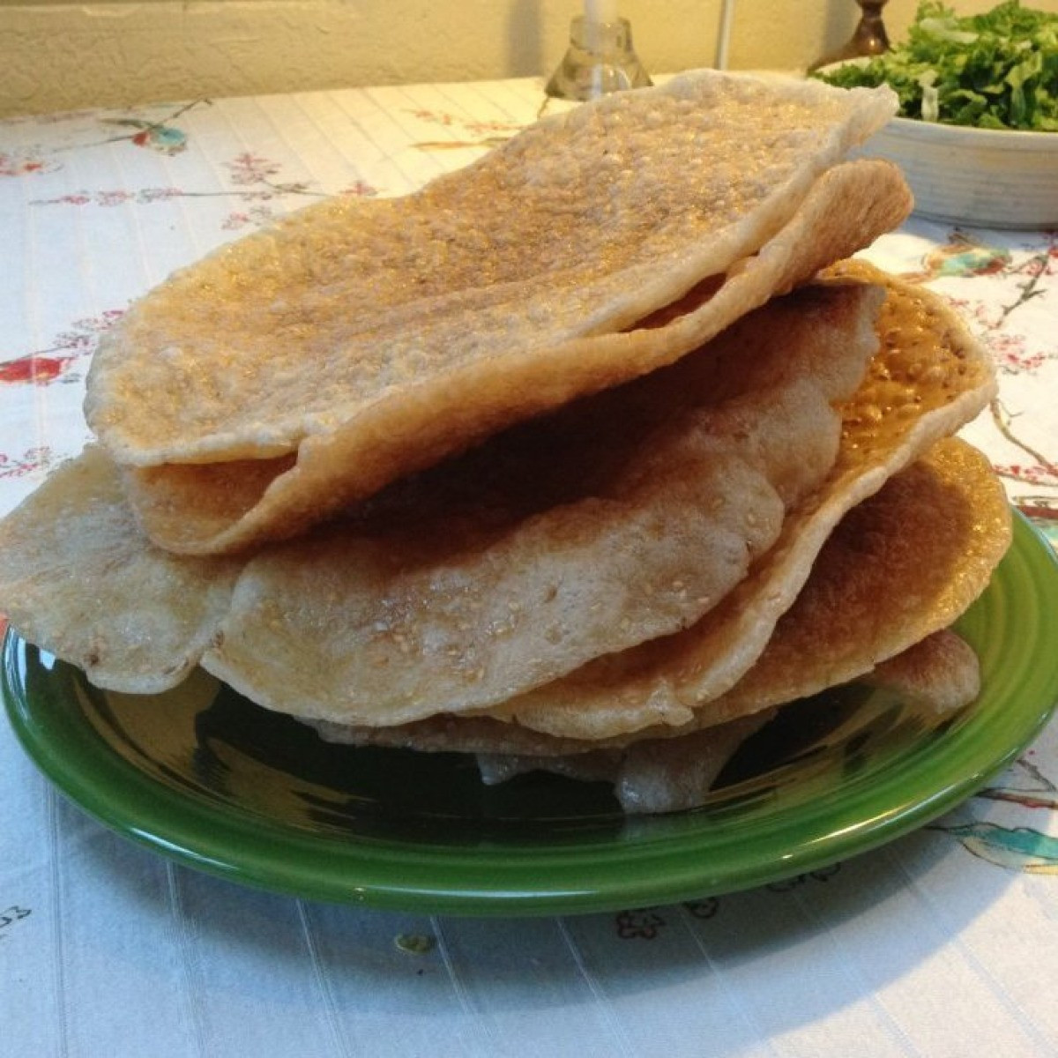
How far back from the lens is the toasted flatbread at (473, 301)?
55.4cm.
what is distance between the spot at (373, 784) and the glass candle holder at (597, 62)
66.9cm.
How far is the glass candle holder at (597, 62) from me, looking through this camera?
110.8cm.
In three-dimensional space, how far apart are the spot at (676, 589) and the toasted flatbread at (473, 301)?
10.4cm.
From the viewpoint of this shot, is the spot at (394, 893) under 30cm away? Reply YES or NO.
NO.
What's the camera's distance to the spot at (676, 589)?
50.8cm.
Determine the distance from the spot at (394, 893) to the spot at (809, 377).
17.5cm.
